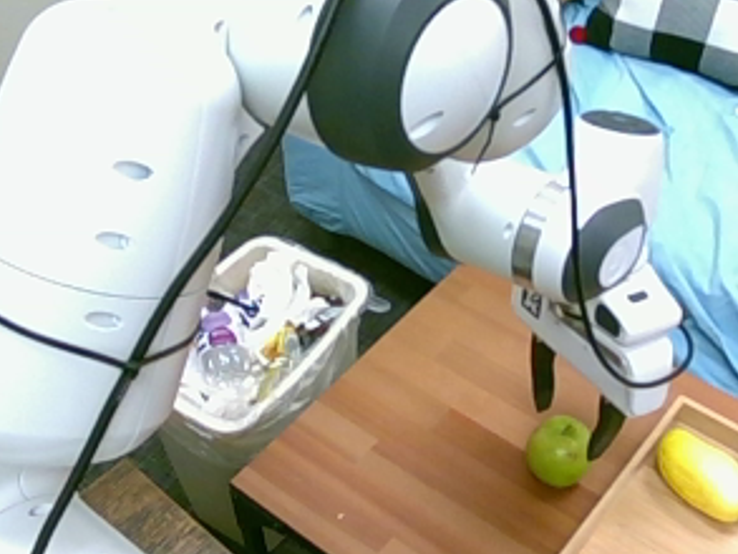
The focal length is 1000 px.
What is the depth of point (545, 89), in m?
0.582
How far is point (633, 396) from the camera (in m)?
0.884
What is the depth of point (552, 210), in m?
0.777
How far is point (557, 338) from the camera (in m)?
0.975
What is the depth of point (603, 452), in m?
0.989
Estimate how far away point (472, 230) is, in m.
0.812
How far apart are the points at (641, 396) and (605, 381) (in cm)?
4.5
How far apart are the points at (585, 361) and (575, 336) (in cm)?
2.6
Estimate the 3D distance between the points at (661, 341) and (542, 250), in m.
0.172
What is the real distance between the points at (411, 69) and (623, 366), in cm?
54.5
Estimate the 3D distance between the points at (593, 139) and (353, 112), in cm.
43.8
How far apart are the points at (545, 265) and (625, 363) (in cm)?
15.6
